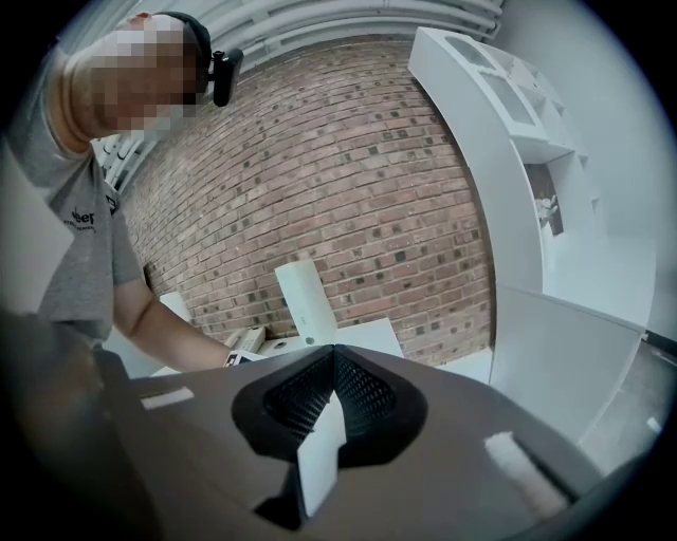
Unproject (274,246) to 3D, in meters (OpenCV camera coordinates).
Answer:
(-0.287, -0.096, 0.683)

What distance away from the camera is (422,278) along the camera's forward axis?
2.084 ft

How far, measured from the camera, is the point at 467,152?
0.460m

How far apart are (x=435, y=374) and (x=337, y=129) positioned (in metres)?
0.864

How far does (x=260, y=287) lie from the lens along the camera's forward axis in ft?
2.345

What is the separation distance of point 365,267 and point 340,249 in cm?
12.9

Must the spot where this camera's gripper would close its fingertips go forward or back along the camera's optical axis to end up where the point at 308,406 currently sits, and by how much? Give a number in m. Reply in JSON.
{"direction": "back", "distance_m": 0.034}

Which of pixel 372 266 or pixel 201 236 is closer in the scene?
pixel 372 266

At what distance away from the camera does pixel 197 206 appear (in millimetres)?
706

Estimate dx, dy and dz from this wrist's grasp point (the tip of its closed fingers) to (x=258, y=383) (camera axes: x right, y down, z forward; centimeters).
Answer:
(-2.6, -0.5, -5.2)

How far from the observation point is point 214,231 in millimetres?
710

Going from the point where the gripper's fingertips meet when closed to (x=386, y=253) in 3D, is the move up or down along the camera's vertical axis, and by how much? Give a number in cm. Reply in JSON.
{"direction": "up", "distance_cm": 11.5}

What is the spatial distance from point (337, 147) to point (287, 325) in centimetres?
85.4

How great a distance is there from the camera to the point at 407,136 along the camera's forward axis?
563 millimetres

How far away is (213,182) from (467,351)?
1643 millimetres

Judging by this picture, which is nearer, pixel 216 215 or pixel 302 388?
pixel 302 388

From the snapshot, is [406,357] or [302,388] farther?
[406,357]

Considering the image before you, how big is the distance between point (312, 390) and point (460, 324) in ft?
2.800

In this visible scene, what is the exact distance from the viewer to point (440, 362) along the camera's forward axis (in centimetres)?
67.4

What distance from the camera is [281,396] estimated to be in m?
0.056

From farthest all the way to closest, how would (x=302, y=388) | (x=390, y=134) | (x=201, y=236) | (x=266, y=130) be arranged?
(x=201, y=236), (x=266, y=130), (x=390, y=134), (x=302, y=388)

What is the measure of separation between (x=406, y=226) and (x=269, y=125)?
0.848 metres

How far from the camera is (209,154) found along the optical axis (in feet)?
2.176

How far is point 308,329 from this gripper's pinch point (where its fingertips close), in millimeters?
371

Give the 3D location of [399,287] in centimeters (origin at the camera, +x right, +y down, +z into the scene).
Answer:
(25.8, 8.4, 65.0)

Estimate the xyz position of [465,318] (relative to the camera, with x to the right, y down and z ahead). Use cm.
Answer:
(61.7, 24.5, 63.4)

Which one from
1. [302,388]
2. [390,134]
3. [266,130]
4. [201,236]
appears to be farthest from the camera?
[201,236]
